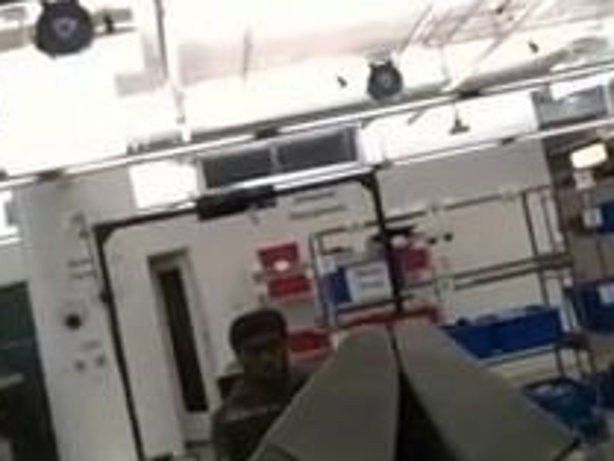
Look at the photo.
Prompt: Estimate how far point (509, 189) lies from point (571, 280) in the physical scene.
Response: The distance is about 60.8 centimeters.

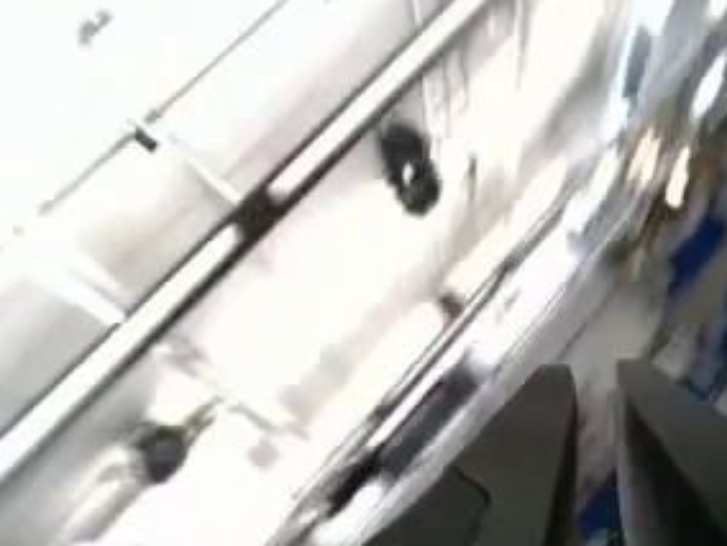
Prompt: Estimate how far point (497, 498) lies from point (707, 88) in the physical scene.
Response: The distance is about 538.1 centimeters.

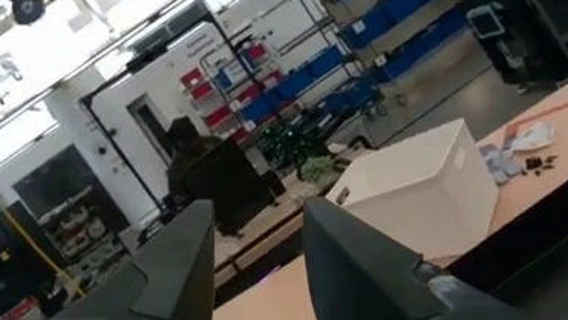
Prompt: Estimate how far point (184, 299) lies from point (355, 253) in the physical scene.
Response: The distance is about 3.1 centimeters.

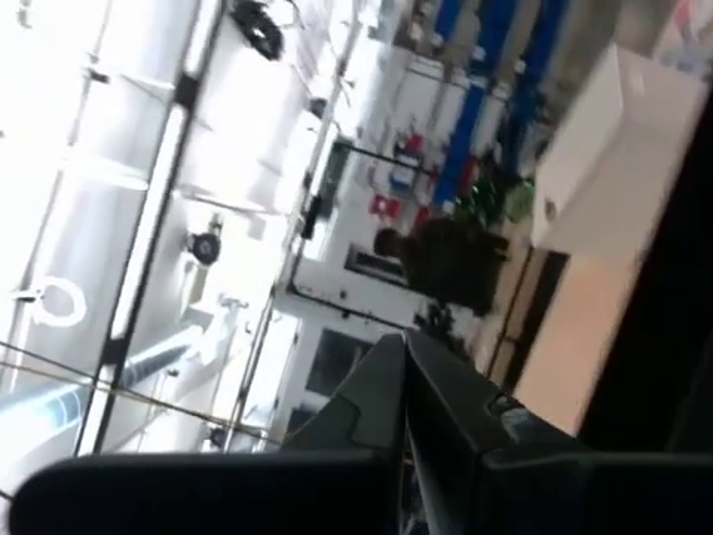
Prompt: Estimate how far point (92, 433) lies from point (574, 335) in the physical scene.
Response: The distance is about 204.9 centimeters.

